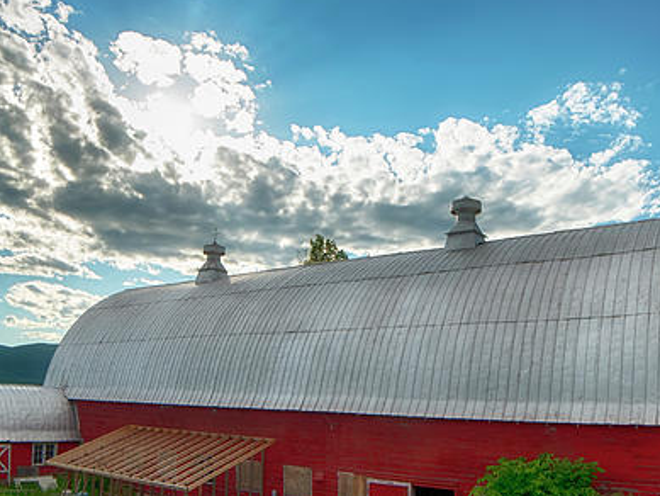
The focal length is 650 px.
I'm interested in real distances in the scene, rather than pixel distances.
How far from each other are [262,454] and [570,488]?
10.9m

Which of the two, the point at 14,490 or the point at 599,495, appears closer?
the point at 599,495

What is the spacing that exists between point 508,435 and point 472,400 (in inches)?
54.5

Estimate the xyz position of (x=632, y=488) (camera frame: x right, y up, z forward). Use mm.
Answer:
(7456, -6049, 15655)

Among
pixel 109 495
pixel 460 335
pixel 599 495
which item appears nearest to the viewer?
pixel 599 495

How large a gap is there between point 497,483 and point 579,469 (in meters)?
2.02

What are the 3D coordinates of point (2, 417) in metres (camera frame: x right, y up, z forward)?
(-15.61, -8.19, 29.30)

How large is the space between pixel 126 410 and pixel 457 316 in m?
16.2

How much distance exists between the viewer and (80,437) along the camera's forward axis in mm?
30356

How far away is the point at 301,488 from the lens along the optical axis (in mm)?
21214

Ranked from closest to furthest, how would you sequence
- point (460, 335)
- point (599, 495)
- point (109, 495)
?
point (599, 495) < point (460, 335) < point (109, 495)

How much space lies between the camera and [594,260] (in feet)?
65.8

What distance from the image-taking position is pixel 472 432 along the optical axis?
18280 mm

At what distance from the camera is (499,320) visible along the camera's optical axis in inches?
779

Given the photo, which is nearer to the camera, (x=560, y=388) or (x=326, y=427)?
(x=560, y=388)

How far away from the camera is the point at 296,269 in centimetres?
2906

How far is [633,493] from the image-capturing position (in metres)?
15.6

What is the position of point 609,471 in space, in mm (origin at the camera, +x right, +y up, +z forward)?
(7072, -5764, 16059)

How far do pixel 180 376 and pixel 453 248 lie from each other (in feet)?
40.0

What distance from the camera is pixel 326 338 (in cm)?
2284

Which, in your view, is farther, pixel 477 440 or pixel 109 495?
pixel 109 495

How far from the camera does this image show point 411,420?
19366 mm

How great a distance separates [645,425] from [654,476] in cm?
128
